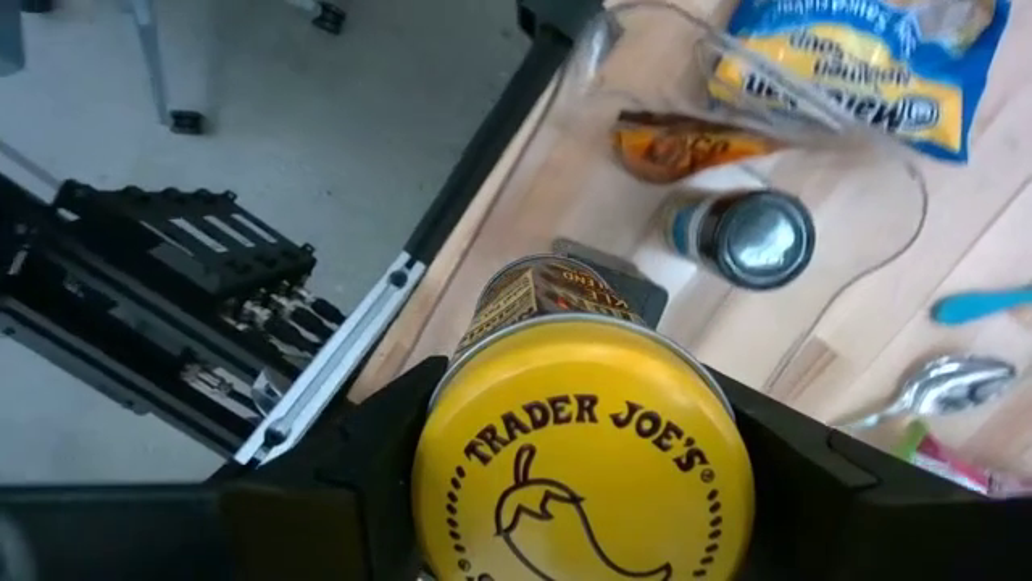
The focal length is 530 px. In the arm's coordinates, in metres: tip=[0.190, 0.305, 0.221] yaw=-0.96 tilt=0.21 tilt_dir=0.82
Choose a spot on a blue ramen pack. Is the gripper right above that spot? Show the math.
Blue ramen pack: pixel (831, 73)
Where the gripper would land: (567, 382)
Error right in the picture ~ 0.143 m
Error up in the picture ~ 0.106 m
Picture right, in the arm's axes = (cos(yaw), sin(yaw)) = (cos(-0.96), sin(-0.96)) = (0.574, -0.819)
Picture up, in the arm's axes = (-sin(yaw), cos(yaw)) = (0.819, 0.574)
Move = error right * picture right + error up * picture up = 0.143 * (0.574, -0.819) + 0.106 * (0.819, 0.574) = (0.169, -0.056) m
Target = tip + move = (0.190, 0.305) + (0.169, -0.056) = (0.359, 0.249) m
Length of the move = sqrt(0.169**2 + (-0.056)**2) = 0.178 m
Lined up (within 0.02 m)? 0.178 >= 0.02, so no
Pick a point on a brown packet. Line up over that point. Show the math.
Brown packet: pixel (686, 146)
Where the gripper would land: (567, 382)
Error right in the picture ~ 0.064 m
Error up in the picture ~ 0.067 m
Picture right, in the arm's axes = (cos(yaw), sin(yaw)) = (cos(-0.96), sin(-0.96)) = (0.574, -0.819)
Picture up, in the arm's axes = (-sin(yaw), cos(yaw)) = (0.819, 0.574)
Move = error right * picture right + error up * picture up = 0.064 * (0.574, -0.819) + 0.067 * (0.819, 0.574) = (0.092, -0.014) m
Target = tip + move = (0.190, 0.305) + (0.092, -0.014) = (0.282, 0.291) m
Length of the move = sqrt(0.092**2 + (-0.014)**2) = 0.093 m
Already lined up (within 0.02 m)? 0.093 >= 0.02, so no
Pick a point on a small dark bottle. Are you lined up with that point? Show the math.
Small dark bottle: pixel (758, 238)
Where the gripper would land: (567, 382)
Error right in the picture ~ 0.088 m
Error up in the picture ~ 0.024 m
Picture right, in the arm's axes = (cos(yaw), sin(yaw)) = (cos(-0.96), sin(-0.96)) = (0.574, -0.819)
Picture up, in the arm's axes = (-sin(yaw), cos(yaw)) = (0.819, 0.574)
Move = error right * picture right + error up * picture up = 0.088 * (0.574, -0.819) + 0.024 * (0.819, 0.574) = (0.070, -0.058) m
Target = tip + move = (0.190, 0.305) + (0.070, -0.058) = (0.260, 0.247) m
Length of the move = sqrt(0.070**2 + (-0.058)**2) = 0.091 m
Lined up (within 0.02 m)? 0.091 >= 0.02, so no
